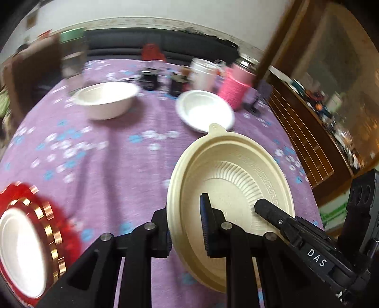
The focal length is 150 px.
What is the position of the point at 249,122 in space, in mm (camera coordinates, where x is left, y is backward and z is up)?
(-189, -422, 117)

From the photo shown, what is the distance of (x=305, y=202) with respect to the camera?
0.966 feet

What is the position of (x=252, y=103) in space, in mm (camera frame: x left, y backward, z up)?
(-240, -486, 214)

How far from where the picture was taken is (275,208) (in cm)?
13.0

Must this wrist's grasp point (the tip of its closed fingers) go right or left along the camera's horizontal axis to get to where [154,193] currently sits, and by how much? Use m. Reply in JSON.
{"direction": "left", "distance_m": 0.055}

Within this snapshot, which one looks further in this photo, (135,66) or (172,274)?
(135,66)

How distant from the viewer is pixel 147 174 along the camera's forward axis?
0.237 metres

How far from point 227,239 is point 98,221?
0.184 m

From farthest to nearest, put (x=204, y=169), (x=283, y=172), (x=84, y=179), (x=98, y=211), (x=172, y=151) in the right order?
(x=283, y=172) → (x=172, y=151) → (x=84, y=179) → (x=98, y=211) → (x=204, y=169)

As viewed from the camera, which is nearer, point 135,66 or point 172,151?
point 172,151

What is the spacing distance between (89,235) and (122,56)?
4.736ft

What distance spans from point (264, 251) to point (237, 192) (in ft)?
0.332

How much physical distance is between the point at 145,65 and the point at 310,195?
0.748 meters

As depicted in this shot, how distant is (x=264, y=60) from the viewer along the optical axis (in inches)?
45.85

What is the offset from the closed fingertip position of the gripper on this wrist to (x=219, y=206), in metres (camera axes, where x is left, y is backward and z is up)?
(-0.032, -0.015, -0.014)

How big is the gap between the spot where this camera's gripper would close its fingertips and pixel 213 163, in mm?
42

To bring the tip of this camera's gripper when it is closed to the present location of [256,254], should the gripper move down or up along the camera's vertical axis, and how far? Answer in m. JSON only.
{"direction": "down", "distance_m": 0.022}

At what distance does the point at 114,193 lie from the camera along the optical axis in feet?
0.657

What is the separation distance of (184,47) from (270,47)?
932 mm

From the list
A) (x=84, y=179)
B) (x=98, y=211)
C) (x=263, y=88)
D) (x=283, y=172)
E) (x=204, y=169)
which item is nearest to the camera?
(x=204, y=169)

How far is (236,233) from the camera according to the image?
73 millimetres

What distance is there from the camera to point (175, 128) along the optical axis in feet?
1.044

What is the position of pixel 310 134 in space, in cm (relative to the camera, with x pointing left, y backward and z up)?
(-82.1, -72.7, 17.2)

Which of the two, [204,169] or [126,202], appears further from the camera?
[126,202]

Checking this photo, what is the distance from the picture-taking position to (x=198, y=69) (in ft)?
1.221

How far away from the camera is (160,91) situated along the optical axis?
15.56 inches

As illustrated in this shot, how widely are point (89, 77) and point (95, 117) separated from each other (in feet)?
0.941
